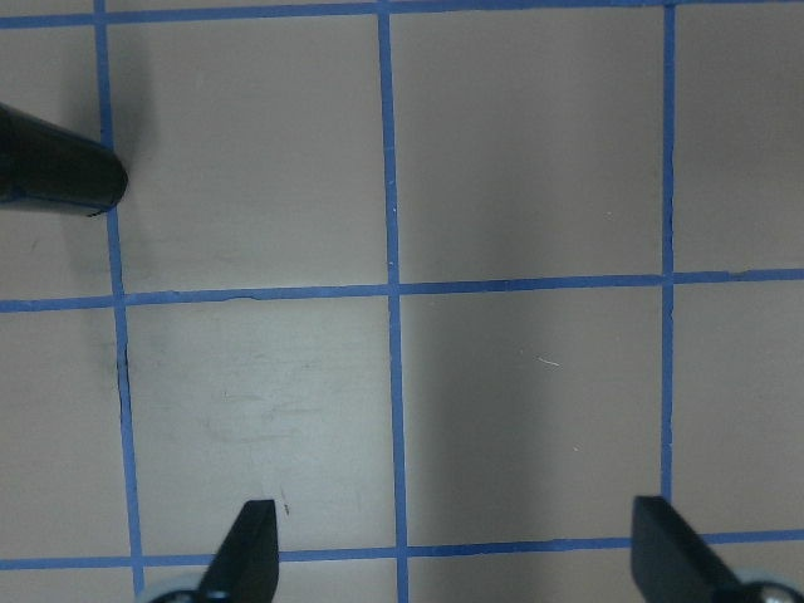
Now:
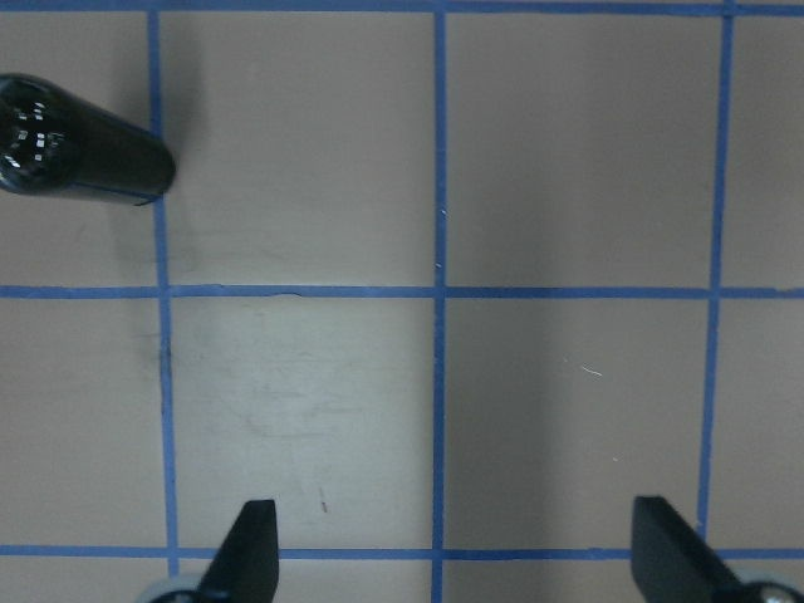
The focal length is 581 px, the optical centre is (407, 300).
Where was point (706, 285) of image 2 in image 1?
[659, 271]
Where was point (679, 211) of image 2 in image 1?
[626, 200]
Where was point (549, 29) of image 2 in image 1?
[488, 26]
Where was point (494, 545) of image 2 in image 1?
[459, 541]
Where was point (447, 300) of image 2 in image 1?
[401, 297]
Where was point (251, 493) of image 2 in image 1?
[214, 497]
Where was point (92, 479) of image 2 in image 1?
[55, 490]
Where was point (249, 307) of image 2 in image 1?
[204, 312]
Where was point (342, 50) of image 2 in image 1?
[285, 55]
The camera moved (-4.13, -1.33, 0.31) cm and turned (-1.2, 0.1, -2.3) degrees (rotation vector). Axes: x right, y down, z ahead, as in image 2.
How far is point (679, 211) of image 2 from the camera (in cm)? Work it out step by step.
In image 1: (626, 200)
Lens distortion: small
Corrected for the turn = (626, 200) rotated by (1.2, -0.1, 2.3) degrees = (630, 196)
Shift in x = 630 - 679 = -49 px
Pixels from centre = 630 - 407 = 223 px
Depth = (focal length * move right - pixels from centre * move ahead) / shift = (581 * (-4.13) - 223 * 0.31) / (-49) = (-2399.53 - 69.13) / (-49) = -2468.66 / (-49) = 50.4 cm
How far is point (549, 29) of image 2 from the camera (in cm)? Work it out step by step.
In image 1: (488, 26)
Lens distortion: small
Corrected for the turn = (488, 26) rotated by (1.2, -0.1, 2.3) degrees = (499, 15)
Shift in x = 499 - 549 = -50 px
Pixels from centre = 499 - 407 = 92 px
Depth = (focal length * move right - pixels from centre * move ahead) / shift = (581 * (-4.13) - 92 * 0.31) / (-50) = (-2399.53 - 28.52) / (-50) = -2428.05 / (-50) = 48.6 cm
